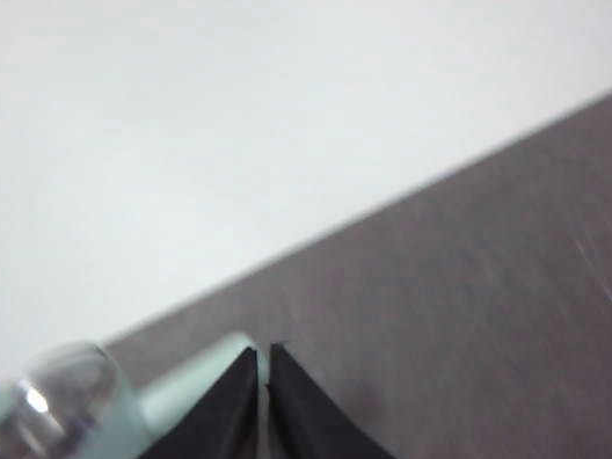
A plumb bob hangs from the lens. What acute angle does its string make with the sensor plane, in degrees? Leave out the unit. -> 18
